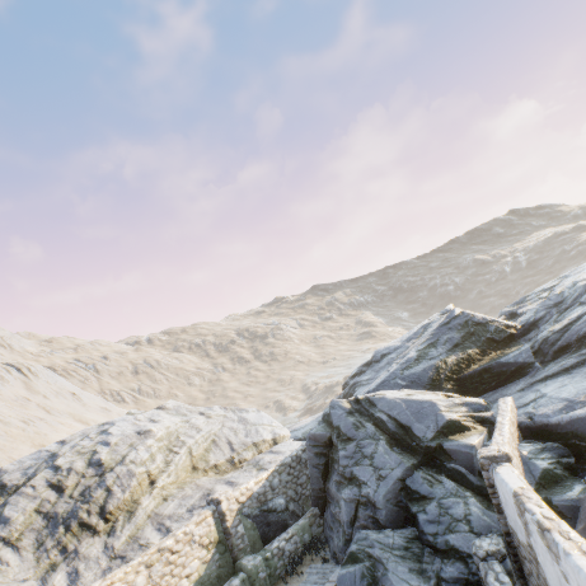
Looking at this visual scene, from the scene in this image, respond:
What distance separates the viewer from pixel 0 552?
46.7ft

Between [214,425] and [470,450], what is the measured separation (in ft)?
52.1

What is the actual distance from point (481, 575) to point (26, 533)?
16251 mm

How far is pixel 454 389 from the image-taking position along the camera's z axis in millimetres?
17404

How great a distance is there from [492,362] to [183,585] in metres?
14.3

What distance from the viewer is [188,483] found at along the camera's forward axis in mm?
17776

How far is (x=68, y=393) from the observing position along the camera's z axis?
7302 centimetres

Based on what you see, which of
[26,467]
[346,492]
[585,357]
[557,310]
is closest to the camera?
[346,492]

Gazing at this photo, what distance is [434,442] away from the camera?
12.2 metres

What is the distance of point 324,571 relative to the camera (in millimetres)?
12212

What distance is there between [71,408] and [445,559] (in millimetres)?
71796

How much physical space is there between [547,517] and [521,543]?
2.20 m

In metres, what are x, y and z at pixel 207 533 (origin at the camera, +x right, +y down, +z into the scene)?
(-2.69, 7.69, 12.27)

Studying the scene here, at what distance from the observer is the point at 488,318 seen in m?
19.7

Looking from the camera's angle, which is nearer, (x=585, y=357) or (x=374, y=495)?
(x=374, y=495)

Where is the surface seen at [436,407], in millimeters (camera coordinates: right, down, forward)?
(4877, 3948, 13300)

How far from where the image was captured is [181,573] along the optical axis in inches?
440

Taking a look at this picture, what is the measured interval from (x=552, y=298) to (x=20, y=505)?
25823 mm

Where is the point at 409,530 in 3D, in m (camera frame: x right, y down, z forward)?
(3.34, 6.81, 10.85)

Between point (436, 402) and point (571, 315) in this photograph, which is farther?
point (571, 315)

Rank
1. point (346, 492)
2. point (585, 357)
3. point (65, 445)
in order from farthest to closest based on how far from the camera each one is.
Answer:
1. point (65, 445)
2. point (585, 357)
3. point (346, 492)

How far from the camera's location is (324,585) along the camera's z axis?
11230 millimetres
